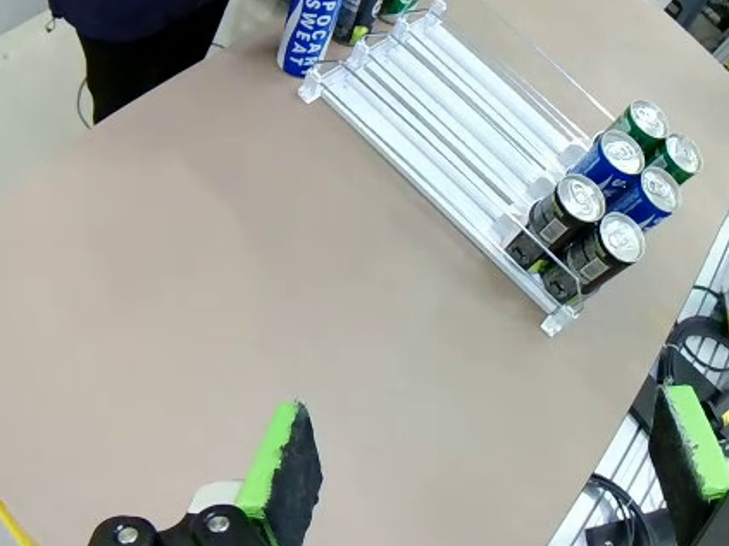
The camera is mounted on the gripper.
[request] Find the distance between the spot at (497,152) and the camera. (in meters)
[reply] 0.699 meters.
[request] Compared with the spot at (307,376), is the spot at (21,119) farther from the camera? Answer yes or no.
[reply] Yes.
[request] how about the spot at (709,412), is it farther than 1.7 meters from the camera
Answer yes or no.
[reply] No.
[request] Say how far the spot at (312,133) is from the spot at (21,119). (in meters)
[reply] 1.283 meters.
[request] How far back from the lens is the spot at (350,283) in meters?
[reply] 0.592 meters.
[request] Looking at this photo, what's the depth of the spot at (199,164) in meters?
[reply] 0.597 meters.
